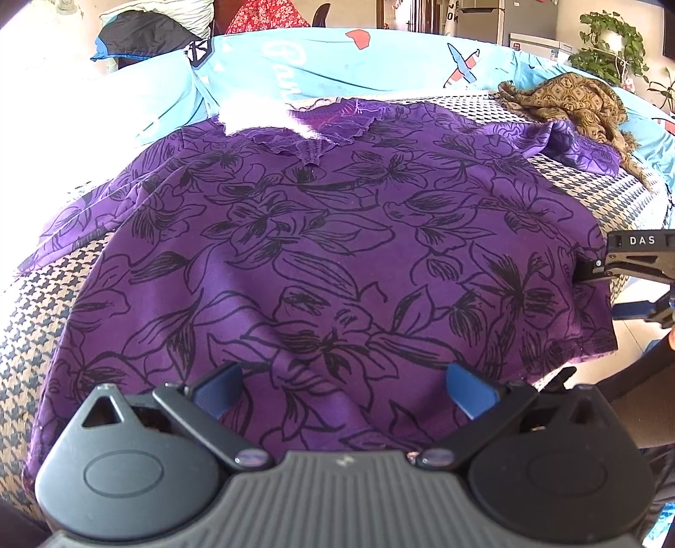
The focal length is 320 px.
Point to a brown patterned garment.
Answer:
(573, 100)

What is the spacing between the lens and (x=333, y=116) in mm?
426

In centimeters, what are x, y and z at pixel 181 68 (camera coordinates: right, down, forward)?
(-28.8, -39.2, 39.3)

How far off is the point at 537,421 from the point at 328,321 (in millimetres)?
123

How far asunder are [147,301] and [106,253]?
7.6 centimetres

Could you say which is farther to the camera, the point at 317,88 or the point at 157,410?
the point at 317,88

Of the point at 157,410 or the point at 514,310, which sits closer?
the point at 157,410

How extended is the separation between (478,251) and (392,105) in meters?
0.379

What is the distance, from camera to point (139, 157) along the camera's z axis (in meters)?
0.333

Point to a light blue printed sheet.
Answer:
[358,59]

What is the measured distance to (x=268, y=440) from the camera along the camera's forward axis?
0.422 ft

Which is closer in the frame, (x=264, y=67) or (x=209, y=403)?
(x=209, y=403)

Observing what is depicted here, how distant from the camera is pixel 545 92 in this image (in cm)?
50.0

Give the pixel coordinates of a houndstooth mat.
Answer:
[49,303]

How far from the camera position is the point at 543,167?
13.93 inches

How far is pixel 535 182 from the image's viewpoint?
0.277 metres

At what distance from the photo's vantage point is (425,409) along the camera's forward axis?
0.146 meters

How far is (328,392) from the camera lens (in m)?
0.141

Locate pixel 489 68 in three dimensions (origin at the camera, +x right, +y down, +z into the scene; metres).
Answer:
(0.411, -0.638, 0.663)

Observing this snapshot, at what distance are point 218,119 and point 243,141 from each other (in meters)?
0.120
